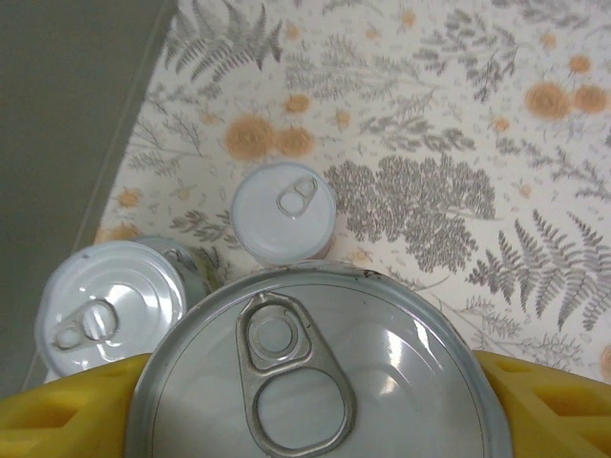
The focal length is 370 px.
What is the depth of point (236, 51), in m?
0.366
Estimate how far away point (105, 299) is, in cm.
18.9
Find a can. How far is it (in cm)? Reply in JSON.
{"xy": [312, 358], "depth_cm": 7.4}
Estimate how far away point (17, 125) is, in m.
0.225
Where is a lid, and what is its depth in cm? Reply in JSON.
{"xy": [283, 207], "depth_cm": 26.4}
